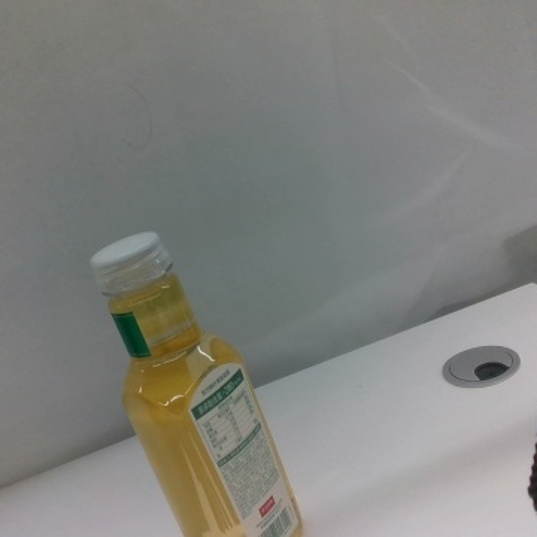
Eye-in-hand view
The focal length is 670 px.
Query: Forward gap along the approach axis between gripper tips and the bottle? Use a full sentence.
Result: To be level with the bottle, the gripper must still advance 19.9 centimeters.
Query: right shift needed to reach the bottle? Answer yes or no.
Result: No
